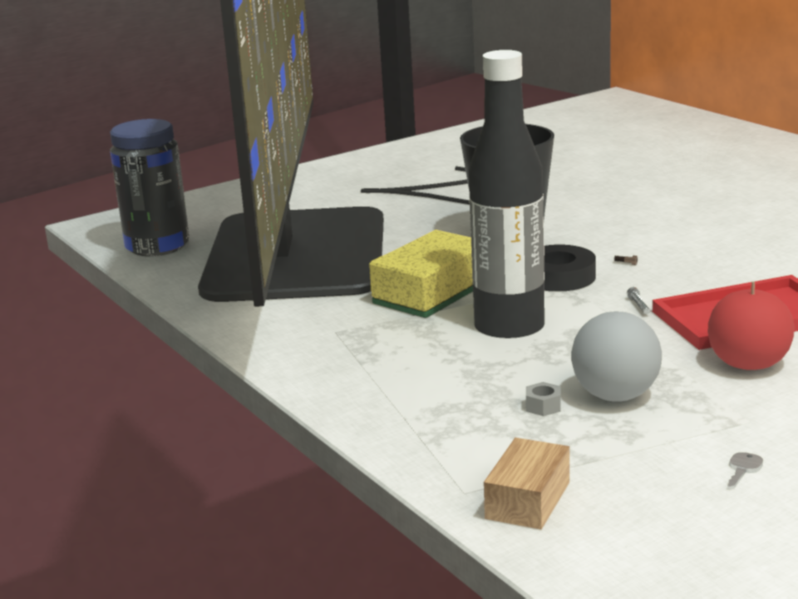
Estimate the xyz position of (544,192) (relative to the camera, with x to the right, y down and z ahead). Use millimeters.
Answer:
(139, -103, 1268)

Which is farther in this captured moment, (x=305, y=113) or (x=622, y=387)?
(x=305, y=113)

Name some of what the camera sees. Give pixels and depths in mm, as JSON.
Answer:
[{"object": "monitor", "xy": [268, 172], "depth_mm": 1070}, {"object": "block", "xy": [527, 482], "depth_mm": 835}]

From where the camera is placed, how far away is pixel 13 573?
203.4cm

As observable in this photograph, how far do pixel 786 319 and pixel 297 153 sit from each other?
0.530 m

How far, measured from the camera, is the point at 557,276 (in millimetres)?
1174

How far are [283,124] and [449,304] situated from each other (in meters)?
0.225

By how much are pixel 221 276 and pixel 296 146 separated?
162 mm

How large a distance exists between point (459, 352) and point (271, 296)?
21.0 cm

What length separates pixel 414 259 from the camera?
1.163 m

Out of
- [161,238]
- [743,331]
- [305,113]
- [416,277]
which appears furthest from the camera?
[305,113]

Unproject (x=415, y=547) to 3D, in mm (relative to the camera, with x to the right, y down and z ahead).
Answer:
(25, 382, 2037)

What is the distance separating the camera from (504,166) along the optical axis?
1.041 metres

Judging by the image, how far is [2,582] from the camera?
201.3cm

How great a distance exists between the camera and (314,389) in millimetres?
1033

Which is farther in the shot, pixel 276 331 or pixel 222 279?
pixel 222 279

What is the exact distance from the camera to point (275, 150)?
1125 mm

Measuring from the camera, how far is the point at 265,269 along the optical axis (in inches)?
40.03
